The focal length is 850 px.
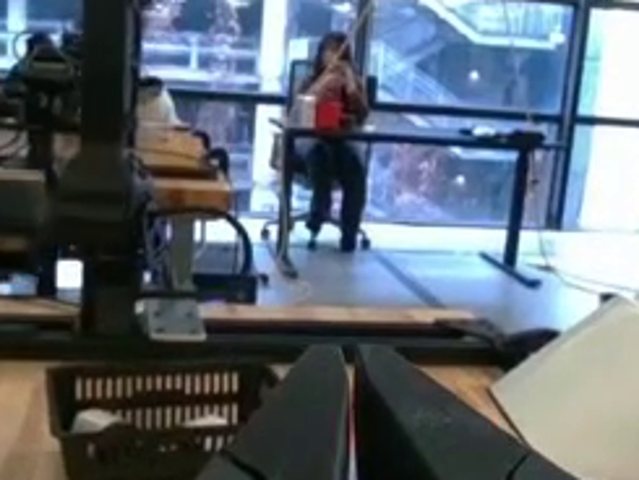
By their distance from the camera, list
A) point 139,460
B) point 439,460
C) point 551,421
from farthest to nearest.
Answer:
1. point 139,460
2. point 551,421
3. point 439,460

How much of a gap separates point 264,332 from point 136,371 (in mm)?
226

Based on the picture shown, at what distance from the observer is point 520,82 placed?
480.4 centimetres

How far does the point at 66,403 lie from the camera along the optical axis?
0.565 meters

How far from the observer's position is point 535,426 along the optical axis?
455 millimetres

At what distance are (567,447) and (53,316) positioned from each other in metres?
0.510

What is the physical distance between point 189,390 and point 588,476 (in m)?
0.291

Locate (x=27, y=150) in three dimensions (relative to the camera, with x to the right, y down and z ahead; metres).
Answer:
(-0.628, -0.193, 1.796)

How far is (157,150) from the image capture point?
6.419 ft

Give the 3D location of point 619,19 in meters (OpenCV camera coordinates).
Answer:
(1.684, -1.240, 4.839)

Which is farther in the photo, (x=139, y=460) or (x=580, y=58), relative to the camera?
(x=580, y=58)

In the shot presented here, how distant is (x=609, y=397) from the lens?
0.444m

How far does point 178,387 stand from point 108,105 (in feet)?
0.789

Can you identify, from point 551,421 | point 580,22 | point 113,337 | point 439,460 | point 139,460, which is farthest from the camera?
point 580,22

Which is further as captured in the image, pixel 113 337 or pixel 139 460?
pixel 113 337

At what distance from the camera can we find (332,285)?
143.98 inches

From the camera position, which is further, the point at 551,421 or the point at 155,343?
the point at 155,343

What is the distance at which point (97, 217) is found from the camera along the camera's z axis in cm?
68.1

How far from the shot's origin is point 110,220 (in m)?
0.681

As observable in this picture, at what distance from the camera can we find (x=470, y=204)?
477.9cm

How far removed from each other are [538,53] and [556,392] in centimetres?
461.6

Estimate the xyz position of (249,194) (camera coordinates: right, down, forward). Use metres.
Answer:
(-0.383, -0.246, 4.567)

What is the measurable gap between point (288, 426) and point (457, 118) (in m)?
4.775
